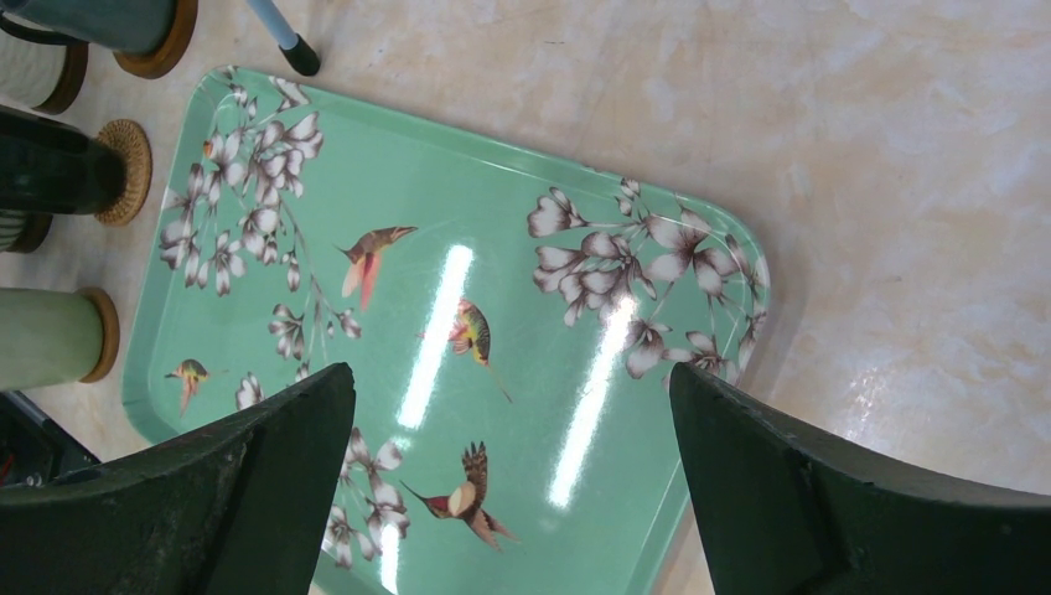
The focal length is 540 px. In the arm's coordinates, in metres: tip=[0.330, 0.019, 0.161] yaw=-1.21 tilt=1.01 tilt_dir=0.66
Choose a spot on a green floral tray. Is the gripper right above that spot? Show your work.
Green floral tray: at (558, 186)
Going straight down, the gripper lands at: (631, 358)
Gap right in the image ≈ -0.040 m
Gap up in the image ≈ 0.095 m
Image right, in the arm's axes = (cos(yaw), sin(yaw)) = (cos(-1.21), sin(-1.21)) = (0.353, -0.936)
Image up, in the arm's axes = (-sin(yaw), cos(yaw)) = (0.936, 0.353)
Move = gap right * image right + gap up * image up = -0.040 * (0.353, -0.936) + 0.095 * (0.936, 0.353) = (0.075, 0.071) m
Goal = tip + move = (0.330, 0.019) + (0.075, 0.071) = (0.405, 0.090) m
Length of the move = sqrt(0.075^2 + 0.071^2) = 0.103 m
Lined up (within 0.02 m)? 0.103 >= 0.02, so no
